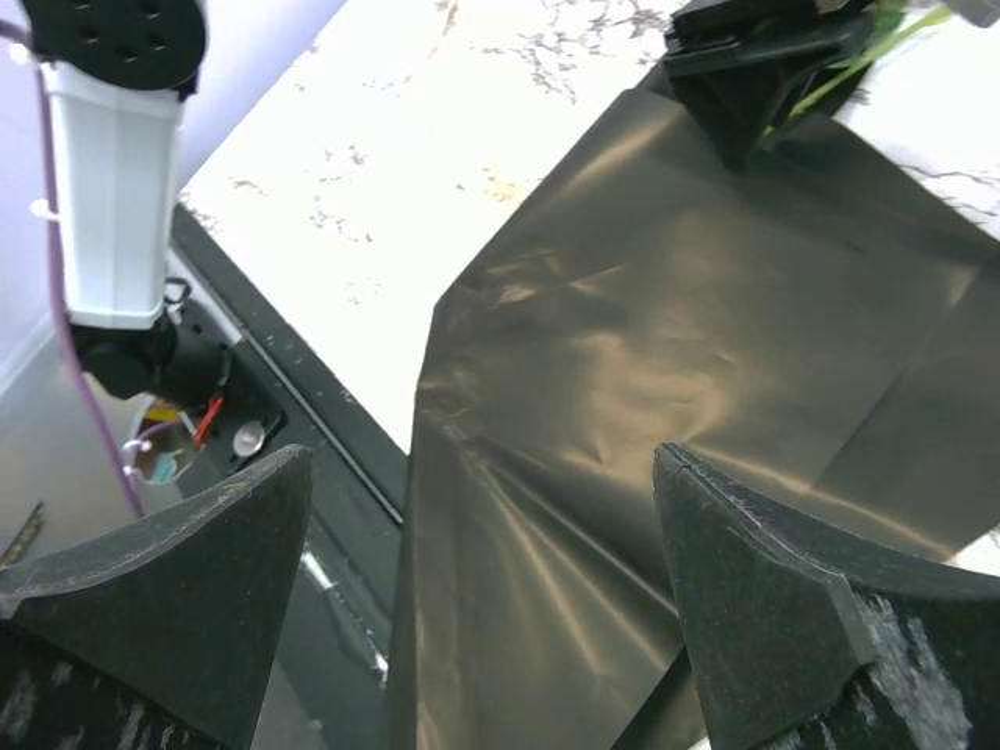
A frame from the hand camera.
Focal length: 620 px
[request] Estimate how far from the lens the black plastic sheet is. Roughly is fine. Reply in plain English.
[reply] Looks like 359 mm.
